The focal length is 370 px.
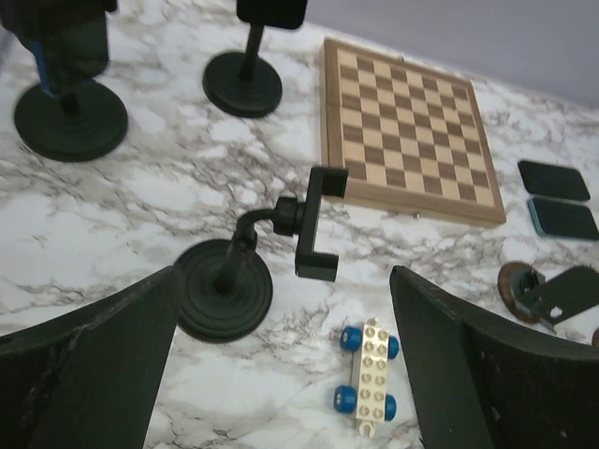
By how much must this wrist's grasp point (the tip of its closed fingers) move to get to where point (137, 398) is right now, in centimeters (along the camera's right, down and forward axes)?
(-4.3, 3.2, -4.1)

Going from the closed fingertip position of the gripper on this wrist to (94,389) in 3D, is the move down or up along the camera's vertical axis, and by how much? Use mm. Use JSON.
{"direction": "down", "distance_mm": 20}

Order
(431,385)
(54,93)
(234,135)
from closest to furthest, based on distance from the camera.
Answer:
1. (431,385)
2. (54,93)
3. (234,135)

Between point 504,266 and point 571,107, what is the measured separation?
508 mm

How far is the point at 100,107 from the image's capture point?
0.421 metres

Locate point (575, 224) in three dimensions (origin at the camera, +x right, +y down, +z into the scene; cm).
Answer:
(47.1, -0.7, 62.5)

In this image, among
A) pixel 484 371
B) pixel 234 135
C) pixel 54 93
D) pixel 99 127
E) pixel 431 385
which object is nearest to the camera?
pixel 484 371

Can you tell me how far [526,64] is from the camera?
28.18 inches

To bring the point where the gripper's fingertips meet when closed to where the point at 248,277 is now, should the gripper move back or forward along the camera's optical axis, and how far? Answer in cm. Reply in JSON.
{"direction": "forward", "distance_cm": 24.7}

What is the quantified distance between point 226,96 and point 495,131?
19.51 inches

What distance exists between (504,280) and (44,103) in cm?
62.6

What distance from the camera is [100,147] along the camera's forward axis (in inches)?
15.95

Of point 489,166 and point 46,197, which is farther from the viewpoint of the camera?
point 489,166

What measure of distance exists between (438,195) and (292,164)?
21.5 centimetres

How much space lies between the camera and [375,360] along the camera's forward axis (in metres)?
0.393

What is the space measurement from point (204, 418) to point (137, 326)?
285 millimetres

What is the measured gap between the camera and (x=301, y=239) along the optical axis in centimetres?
21.3

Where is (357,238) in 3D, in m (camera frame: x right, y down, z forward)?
(0.073, 0.013, 0.481)

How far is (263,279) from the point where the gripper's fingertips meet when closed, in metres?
0.259

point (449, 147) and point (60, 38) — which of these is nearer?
point (60, 38)

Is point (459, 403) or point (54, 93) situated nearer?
point (459, 403)

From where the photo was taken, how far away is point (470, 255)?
1.746 ft

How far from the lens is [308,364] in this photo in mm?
396

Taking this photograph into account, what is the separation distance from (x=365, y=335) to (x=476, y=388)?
0.335 meters

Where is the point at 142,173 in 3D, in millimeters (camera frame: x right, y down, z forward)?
(-184, -64, 422)

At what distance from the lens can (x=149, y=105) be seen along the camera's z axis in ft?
1.509

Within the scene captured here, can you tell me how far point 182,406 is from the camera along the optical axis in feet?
1.127
